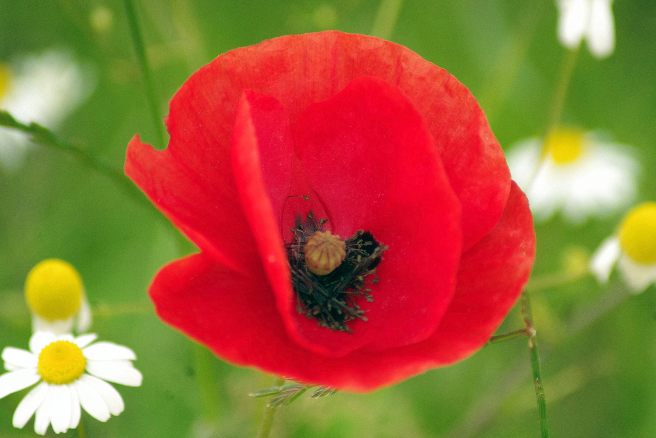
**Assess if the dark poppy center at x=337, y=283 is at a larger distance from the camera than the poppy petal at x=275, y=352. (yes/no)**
Yes

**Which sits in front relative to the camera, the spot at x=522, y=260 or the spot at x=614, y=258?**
spot at x=522, y=260

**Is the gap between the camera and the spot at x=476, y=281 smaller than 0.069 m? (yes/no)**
No

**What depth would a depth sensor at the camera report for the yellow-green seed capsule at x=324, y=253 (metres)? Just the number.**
0.162

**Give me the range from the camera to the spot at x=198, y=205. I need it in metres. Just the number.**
0.154

